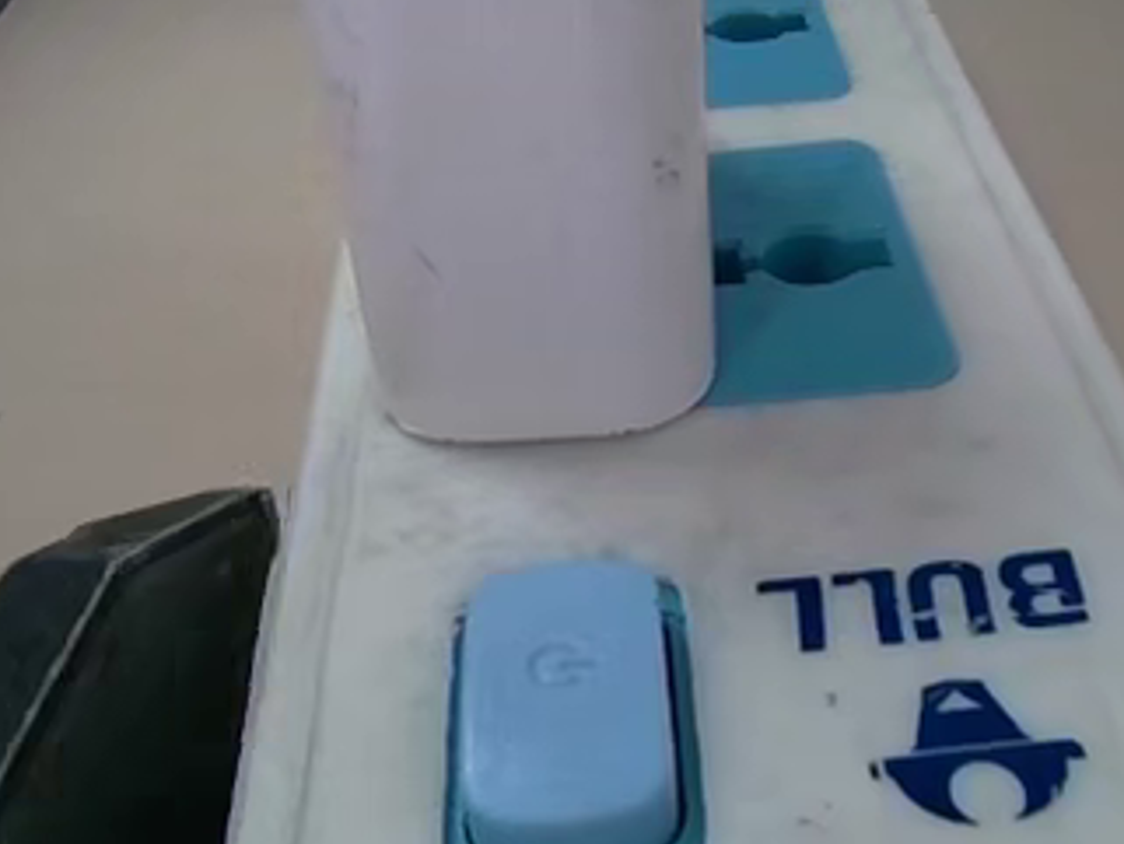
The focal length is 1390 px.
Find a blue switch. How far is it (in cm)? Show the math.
Position in the image: (565, 723)
Edges: (453, 719), (674, 719)
Span in the image = 674 - 453 = 221 px
Physical span ≈ 1.1 cm
Distance = focal length × physical span / span in the image = 1390 × 1.1 / 221 = 6.9 cm
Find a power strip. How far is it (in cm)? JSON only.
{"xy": [1024, 824], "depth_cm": 6.5}
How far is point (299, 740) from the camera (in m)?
0.070
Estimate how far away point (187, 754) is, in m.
0.076
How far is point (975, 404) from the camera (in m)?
0.085
